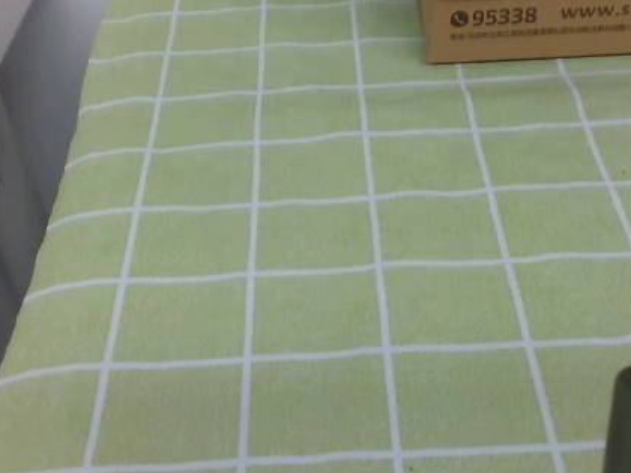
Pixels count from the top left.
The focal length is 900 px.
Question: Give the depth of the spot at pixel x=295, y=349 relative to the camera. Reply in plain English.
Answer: I'd estimate 326 millimeters.

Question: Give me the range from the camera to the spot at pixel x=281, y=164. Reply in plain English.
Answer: 406 millimeters from the camera.

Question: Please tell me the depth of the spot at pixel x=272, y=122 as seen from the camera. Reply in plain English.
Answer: The camera is 431 millimeters from the spot at pixel x=272, y=122.

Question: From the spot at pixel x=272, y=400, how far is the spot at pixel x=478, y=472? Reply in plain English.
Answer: Approximately 72 millimeters.

